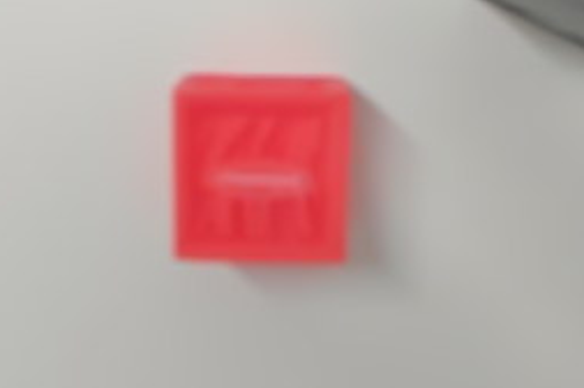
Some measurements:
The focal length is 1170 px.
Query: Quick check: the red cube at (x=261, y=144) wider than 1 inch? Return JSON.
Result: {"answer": true}
